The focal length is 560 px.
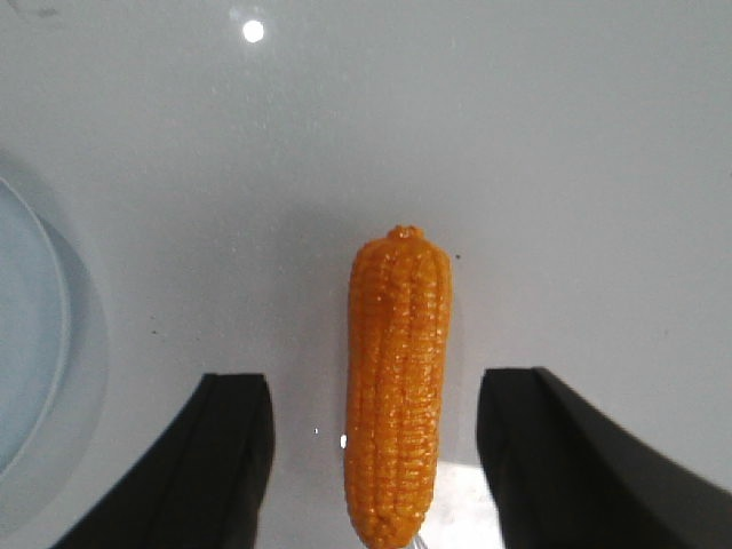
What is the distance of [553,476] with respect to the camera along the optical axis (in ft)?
0.28

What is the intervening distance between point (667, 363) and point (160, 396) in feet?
0.77

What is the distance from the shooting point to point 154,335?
26.6 centimetres

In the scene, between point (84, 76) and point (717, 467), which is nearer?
point (717, 467)

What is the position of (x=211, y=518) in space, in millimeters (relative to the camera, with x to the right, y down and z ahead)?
(-20, 34, 75)

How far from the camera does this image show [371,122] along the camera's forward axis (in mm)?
274

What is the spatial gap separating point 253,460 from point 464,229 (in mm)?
192

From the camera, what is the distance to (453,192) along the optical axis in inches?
10.63

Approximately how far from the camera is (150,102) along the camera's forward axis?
0.910 feet

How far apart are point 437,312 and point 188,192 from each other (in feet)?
0.44

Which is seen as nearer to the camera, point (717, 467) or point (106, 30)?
point (717, 467)

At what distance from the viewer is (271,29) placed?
0.28 metres

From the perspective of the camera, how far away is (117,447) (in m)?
0.26

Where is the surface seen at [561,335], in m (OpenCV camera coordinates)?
(0.092, 0.034, 0.262)

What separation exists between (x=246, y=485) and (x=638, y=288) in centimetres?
23.0

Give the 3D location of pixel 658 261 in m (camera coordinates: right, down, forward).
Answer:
(0.138, 0.000, 0.265)

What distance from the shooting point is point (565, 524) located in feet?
0.26

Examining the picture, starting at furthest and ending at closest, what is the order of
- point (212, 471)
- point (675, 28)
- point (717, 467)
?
point (675, 28), point (717, 467), point (212, 471)

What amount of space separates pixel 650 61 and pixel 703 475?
19.4 centimetres

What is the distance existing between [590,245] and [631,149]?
0.05m

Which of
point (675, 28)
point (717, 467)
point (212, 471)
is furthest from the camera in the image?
point (675, 28)

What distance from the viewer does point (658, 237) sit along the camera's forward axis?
10.48 inches
